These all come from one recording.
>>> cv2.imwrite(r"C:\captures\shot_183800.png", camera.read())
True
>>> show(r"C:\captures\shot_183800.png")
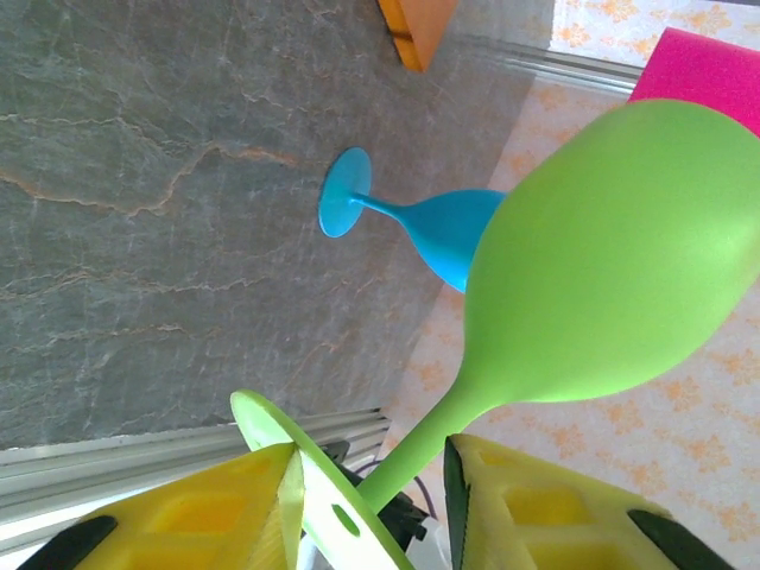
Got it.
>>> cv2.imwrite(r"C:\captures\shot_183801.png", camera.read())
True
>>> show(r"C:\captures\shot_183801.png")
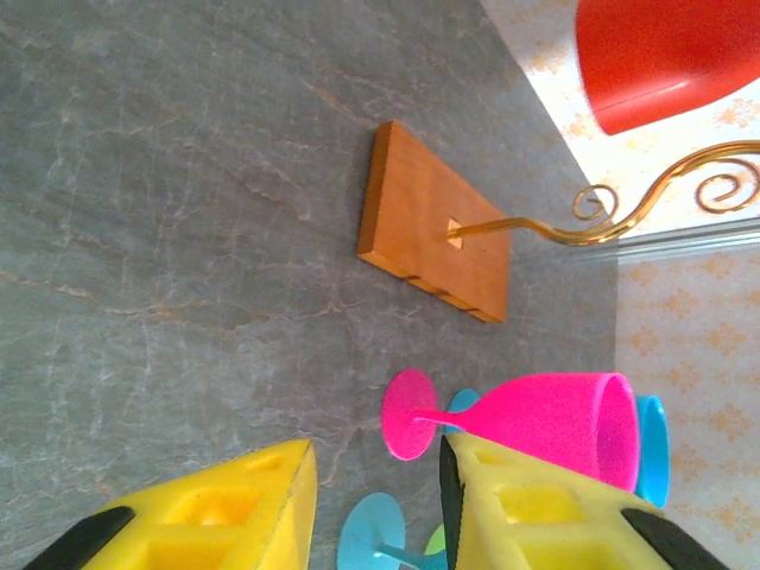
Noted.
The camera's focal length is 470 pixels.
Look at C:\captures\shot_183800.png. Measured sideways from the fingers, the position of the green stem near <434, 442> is 0.5 in right.
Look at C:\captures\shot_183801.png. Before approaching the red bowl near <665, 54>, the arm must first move 5.6 in right and 3.0 in up.
